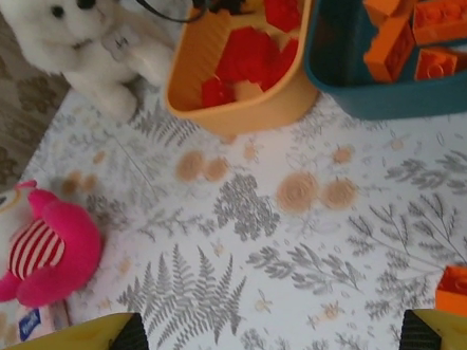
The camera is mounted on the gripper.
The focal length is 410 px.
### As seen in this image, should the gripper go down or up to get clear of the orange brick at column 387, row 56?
down

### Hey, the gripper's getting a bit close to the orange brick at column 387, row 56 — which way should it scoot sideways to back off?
left

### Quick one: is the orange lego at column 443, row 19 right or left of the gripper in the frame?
right

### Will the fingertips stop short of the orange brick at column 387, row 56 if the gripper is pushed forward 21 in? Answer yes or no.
no

